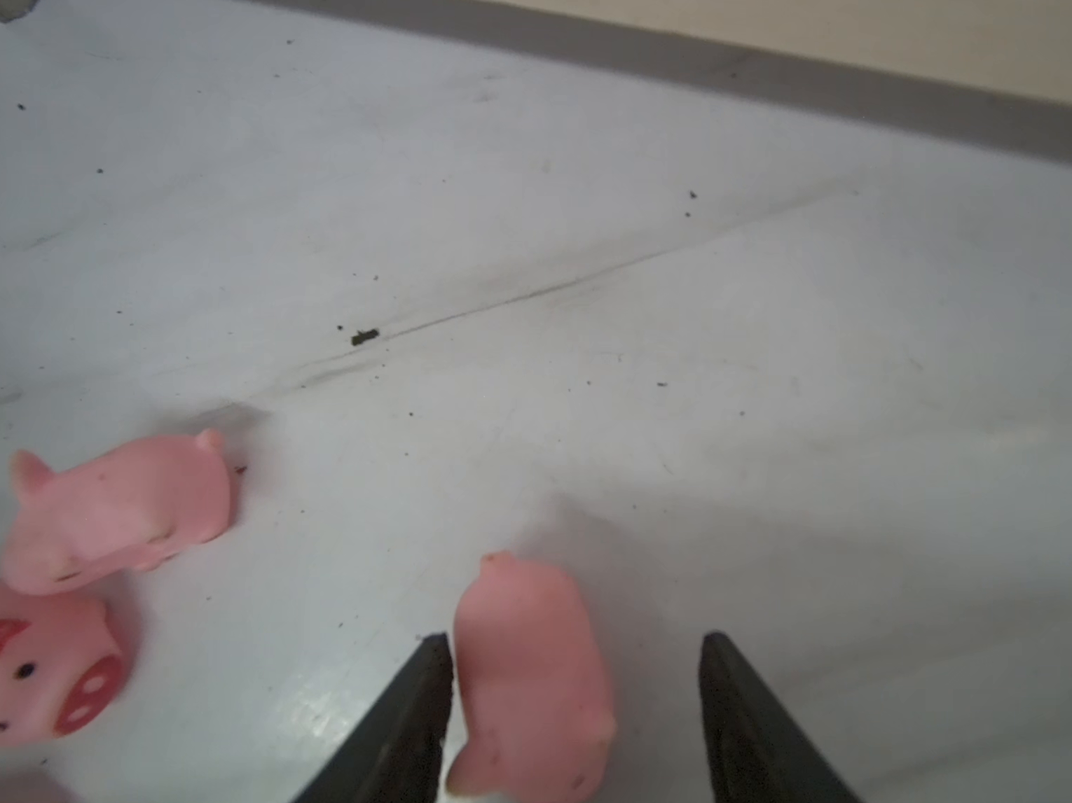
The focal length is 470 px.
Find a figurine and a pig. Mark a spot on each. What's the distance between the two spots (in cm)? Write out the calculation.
Figurine: at (22, 664), depth ≈ 10.7 cm
Pig: at (115, 514), depth ≈ 10.6 cm
Difference in the image plane ≈ 3.9 cm
Depth difference = 10.7 − 10.6 = 0.1 cm
Total distance = √(difference in the image plane² + depth difference²) = √(3.9² + 0.1²) = 3.9 cm
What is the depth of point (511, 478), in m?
0.124
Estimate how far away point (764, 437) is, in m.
0.119
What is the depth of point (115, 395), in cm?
14.4
